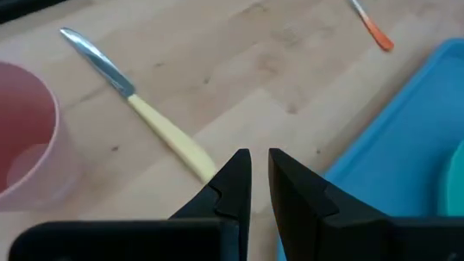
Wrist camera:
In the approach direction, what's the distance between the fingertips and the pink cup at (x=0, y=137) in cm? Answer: about 8.4 centimetres
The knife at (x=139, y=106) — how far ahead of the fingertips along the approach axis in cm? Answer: about 15.3 centimetres
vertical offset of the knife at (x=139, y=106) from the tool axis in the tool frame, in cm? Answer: down 3.3 centimetres
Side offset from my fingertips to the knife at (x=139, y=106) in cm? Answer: left 9.8 centimetres
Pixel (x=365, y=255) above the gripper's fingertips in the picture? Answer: no
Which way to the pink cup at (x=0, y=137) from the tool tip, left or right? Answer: left
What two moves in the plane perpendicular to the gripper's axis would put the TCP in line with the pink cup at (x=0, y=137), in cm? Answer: left 17.8 centimetres; down 3.3 centimetres
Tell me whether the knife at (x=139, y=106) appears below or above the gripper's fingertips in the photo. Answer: above
